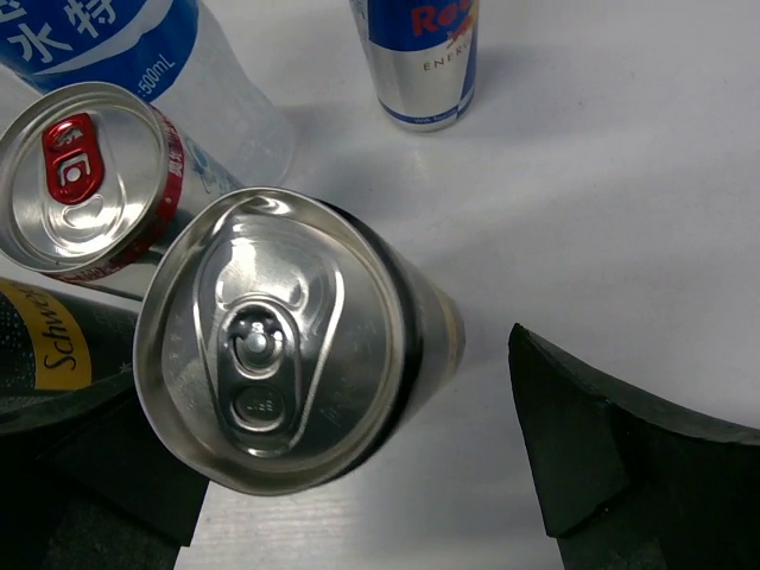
<question>What's the spacing between the jaw tips and the slim can at column 418, row 42? [cm]</question>
<answer>Distance from the claw tips to the slim can at column 418, row 42 is estimated at 11.7 centimeters.</answer>
